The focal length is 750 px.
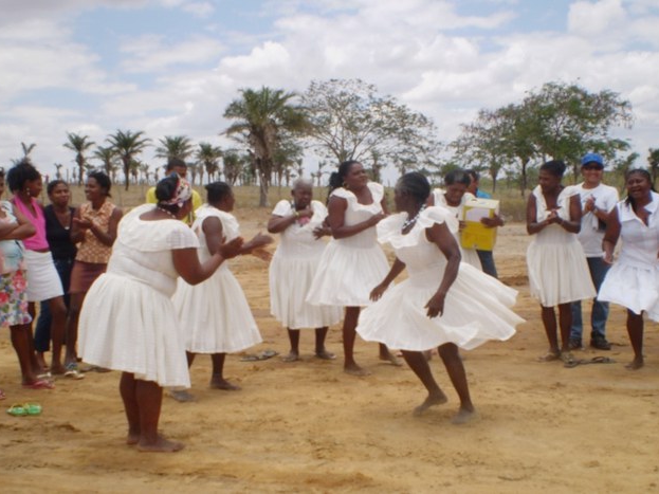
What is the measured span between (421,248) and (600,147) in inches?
1392

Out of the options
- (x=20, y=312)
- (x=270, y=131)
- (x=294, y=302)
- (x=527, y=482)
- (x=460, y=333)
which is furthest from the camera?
(x=270, y=131)

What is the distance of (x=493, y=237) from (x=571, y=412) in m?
2.72

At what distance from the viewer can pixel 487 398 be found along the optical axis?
604 cm

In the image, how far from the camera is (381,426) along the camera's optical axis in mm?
5290

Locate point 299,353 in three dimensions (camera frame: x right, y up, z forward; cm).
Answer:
(-32, -114, 796)

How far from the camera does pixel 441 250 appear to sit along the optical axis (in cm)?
510

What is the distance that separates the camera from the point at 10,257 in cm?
616

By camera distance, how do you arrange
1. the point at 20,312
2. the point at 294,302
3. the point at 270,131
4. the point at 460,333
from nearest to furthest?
1. the point at 460,333
2. the point at 20,312
3. the point at 294,302
4. the point at 270,131

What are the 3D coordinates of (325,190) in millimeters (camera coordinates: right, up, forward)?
(-341, 4519, 60093)

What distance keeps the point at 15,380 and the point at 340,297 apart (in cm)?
313

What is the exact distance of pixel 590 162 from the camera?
7.58 metres

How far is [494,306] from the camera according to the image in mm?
5184

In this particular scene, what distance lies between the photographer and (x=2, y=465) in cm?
455

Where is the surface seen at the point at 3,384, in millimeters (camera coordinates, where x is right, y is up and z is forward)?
(-2963, -1251, 6771)

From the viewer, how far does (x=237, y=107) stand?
44.7 m

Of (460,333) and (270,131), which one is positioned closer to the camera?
(460,333)

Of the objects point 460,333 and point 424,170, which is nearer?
point 460,333

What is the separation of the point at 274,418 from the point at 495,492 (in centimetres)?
200

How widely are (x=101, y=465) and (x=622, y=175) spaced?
44.9 metres

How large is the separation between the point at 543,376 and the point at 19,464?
4.46 metres

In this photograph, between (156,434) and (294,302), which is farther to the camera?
(294,302)

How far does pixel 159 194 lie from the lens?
463 centimetres
